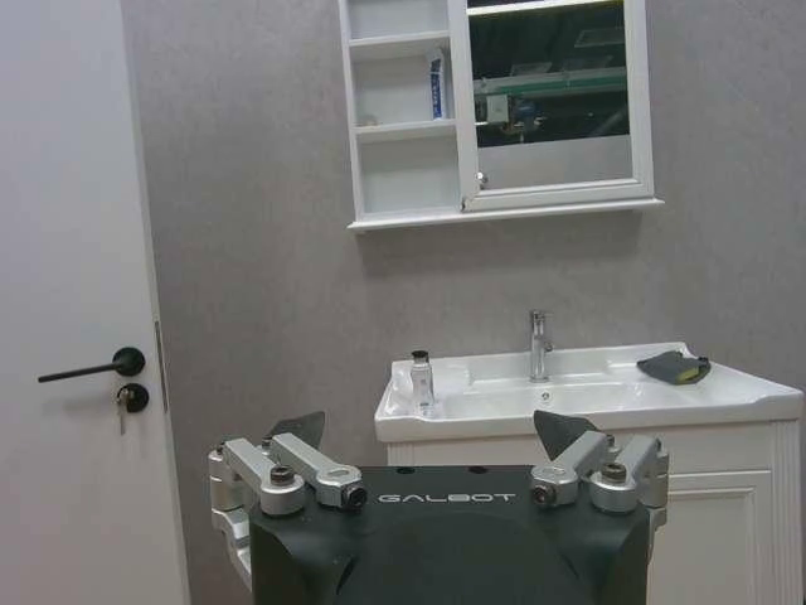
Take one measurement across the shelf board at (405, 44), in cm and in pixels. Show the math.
Real size: about 25.1 cm
Endpoints: (351, 51), (448, 40)
Size in the image = sqrt((448 - 351)^2 + (51 - 40)^2) = 98 px
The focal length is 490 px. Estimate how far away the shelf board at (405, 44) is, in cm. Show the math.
Distance = focal length * real size / size in the image = 490 * 25.1 / 98 = 125.5 cm
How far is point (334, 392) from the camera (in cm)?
140.9
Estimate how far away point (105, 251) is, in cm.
84.1
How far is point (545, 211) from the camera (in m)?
1.220
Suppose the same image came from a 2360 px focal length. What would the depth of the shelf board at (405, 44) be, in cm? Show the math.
Distance = focal length * real size / size in the image = 2360 * 25.1 / 98 = 604.4 cm
